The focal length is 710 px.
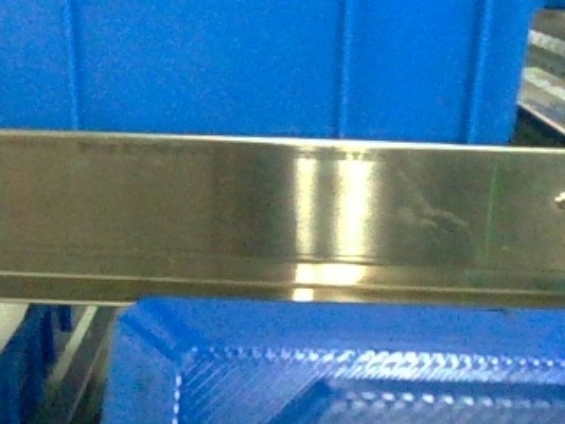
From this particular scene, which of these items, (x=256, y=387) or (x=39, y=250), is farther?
(x=39, y=250)

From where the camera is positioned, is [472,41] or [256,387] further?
[472,41]

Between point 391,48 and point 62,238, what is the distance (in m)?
0.19

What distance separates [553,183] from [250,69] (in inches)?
6.33

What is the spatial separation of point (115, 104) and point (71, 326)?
0.89 meters

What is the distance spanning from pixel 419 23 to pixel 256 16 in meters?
0.08

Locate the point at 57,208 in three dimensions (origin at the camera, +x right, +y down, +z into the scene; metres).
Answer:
(-0.112, -0.002, 0.354)

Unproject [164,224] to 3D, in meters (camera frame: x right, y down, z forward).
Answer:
(-0.059, 0.006, 0.358)

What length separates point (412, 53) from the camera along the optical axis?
351 mm

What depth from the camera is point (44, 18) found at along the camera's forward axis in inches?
13.45

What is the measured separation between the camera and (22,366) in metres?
0.91

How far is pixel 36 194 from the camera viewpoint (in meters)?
0.35

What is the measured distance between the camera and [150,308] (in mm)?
76

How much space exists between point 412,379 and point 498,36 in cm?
30.8

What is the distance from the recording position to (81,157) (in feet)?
1.13

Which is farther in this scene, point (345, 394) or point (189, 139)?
point (189, 139)

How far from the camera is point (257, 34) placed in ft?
1.13

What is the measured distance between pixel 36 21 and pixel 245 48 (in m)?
0.10

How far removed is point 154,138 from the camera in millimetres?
341

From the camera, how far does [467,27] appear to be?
1.138 ft

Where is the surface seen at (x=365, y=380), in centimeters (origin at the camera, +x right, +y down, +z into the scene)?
(0.9, 1.8, 7.5)
